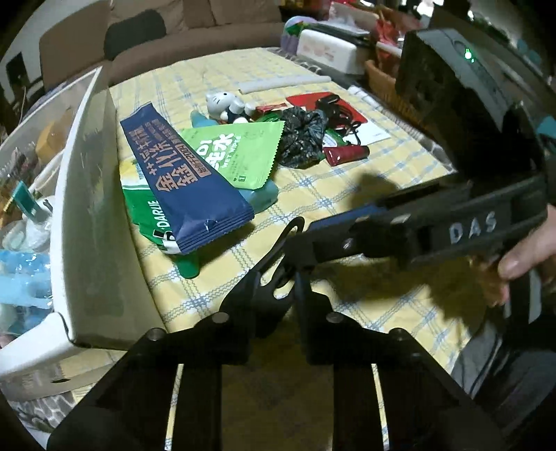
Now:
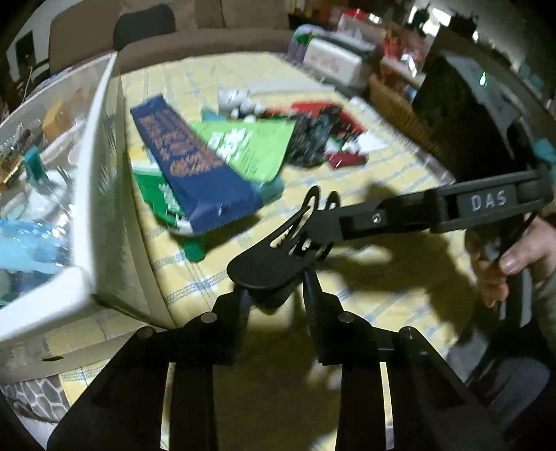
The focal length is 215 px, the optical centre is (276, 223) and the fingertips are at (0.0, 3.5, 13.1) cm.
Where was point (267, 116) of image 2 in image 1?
[259, 114]
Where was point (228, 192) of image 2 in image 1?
[215, 205]
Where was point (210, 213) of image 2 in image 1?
[197, 230]
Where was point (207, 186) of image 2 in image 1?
[193, 201]
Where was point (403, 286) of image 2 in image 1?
[411, 289]
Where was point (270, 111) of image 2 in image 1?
[262, 109]
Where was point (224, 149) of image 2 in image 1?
[213, 157]
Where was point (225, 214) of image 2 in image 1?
[212, 230]
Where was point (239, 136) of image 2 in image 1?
[227, 142]
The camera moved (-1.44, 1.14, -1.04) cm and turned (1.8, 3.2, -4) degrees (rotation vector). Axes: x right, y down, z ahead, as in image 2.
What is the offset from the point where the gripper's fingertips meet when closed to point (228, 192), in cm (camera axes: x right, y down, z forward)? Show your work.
Match in image 1: (215, 205)
Lens distortion: small
Without the rotation = (215, 205) rotated by (-1.8, -3.2, 4) degrees = (203, 207)
Shift in x = 203 - 228 = -25 px
Pixels from centre = 203 - 276 = -73 px
Depth = (focal length * move right - pixels from centre * move ahead) / shift = (215 * (-1.44) - (-73) * (-1.04)) / (-25) = (-309.6 - 75.92) / (-25) = -385.52 / (-25) = 15.4 cm
Right of the camera = (x - centre x) * depth / focal length = (228 - 276) * 15.4 / 215 = -3.4 cm
Down from the camera = (y - centre y) * depth / focal length = (192 - 223) * 15.4 / 215 = -2.2 cm
From the fingertips = (right, down, depth) - fingertips = (-3.4, -2.2, 15.4) - (0.0, 3.5, 13.1) = (-3.4, -5.7, 2.3) cm
Between the fingers? no
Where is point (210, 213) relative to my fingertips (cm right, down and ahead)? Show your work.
Match in image 1: (197, 230)
Lens distortion: small
Without the rotation = (197, 230) rotated by (-1.8, -3.2, 4) degrees = (182, 231)
Shift in x = 182 - 210 = -28 px
Pixels from centre = 182 - 276 = -94 px
Depth = (focal length * move right - pixels from centre * move ahead) / shift = (215 * (-1.44) - (-94) * (-1.04)) / (-28) = (-309.6 - 97.76) / (-28) = -407.36 / (-28) = 14.5 cm
Right of the camera = (x - centre x) * depth / focal length = (210 - 276) * 14.5 / 215 = -4.5 cm
Down from the camera = (y - centre y) * depth / focal length = (213 - 223) * 14.5 / 215 = -0.7 cm
From the fingertips = (right, down, depth) - fingertips = (-4.5, -0.7, 14.5) - (0.0, 3.5, 13.1) = (-4.5, -4.2, 1.4) cm
Between the fingers? no
